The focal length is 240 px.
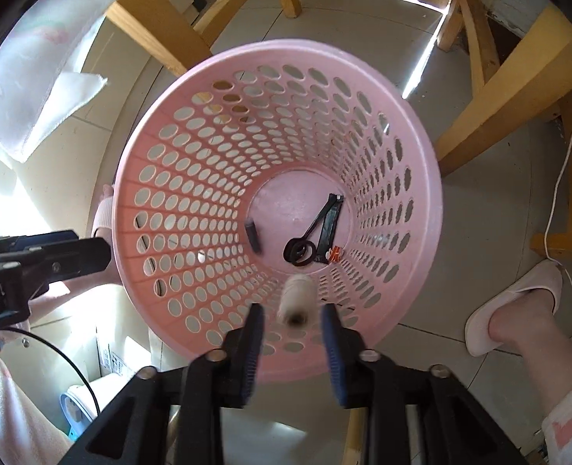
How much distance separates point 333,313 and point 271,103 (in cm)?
19.8

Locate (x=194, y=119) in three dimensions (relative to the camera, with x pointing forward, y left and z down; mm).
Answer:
(198, 88, -109)

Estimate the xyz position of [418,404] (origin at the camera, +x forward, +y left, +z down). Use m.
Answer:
(0.057, -0.046, 0.059)

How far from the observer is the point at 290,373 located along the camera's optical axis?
126 mm

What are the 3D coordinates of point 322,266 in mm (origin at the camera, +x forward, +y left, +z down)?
(338, -52, 49)

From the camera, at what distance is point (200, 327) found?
0.173 meters

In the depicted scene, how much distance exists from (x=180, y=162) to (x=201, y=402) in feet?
0.735

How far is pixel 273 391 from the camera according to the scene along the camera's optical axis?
348mm

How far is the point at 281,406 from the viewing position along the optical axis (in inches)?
13.52

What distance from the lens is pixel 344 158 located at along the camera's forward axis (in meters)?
0.260

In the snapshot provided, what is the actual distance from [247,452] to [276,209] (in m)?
0.517

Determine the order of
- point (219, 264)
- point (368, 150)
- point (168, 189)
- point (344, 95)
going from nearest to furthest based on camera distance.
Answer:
point (344, 95) < point (368, 150) < point (168, 189) < point (219, 264)

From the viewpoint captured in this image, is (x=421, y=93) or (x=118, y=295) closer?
(x=421, y=93)

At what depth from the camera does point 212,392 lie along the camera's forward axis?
0.058m

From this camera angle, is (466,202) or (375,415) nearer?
(375,415)

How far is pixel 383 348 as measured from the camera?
311mm

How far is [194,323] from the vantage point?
0.174m

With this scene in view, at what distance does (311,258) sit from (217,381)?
280 mm

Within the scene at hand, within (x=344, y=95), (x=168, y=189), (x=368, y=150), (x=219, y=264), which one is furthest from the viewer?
(x=219, y=264)

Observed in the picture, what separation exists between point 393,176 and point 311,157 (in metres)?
0.167

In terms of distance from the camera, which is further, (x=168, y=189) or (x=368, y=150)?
(x=168, y=189)

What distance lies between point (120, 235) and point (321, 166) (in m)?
0.266

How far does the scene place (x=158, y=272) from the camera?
0.189 meters
